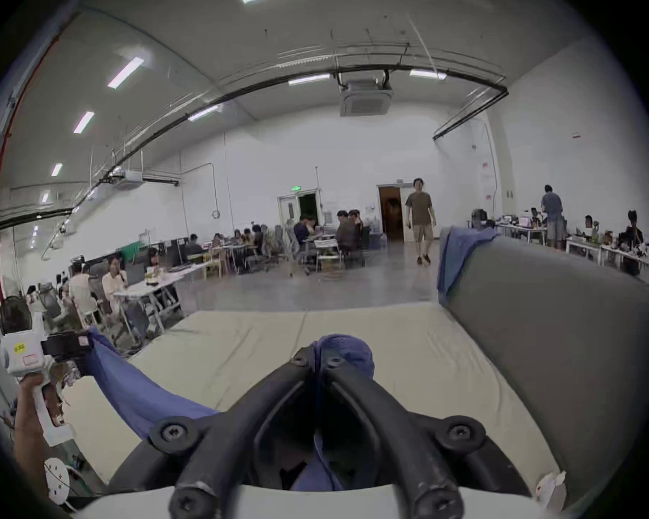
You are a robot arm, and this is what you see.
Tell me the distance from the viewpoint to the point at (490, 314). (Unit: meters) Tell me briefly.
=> The point at (490, 314) is at a depth of 0.7 m.
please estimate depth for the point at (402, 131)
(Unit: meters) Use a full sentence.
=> Relative to the camera, the point at (402, 131) sits at a depth of 6.2 m.
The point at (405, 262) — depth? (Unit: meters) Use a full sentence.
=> The point at (405, 262) lies at roughly 4.6 m from the camera.
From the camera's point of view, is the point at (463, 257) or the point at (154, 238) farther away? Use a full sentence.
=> Between the point at (154, 238) and the point at (463, 257), the more distant from the lens is the point at (154, 238).
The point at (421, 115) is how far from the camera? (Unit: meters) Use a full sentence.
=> From the viewpoint of this photo, the point at (421, 115) is 5.9 m away.
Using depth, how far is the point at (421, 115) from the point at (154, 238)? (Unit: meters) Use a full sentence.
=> Measured point to point, the point at (421, 115) and the point at (154, 238) are 13.1 m apart.
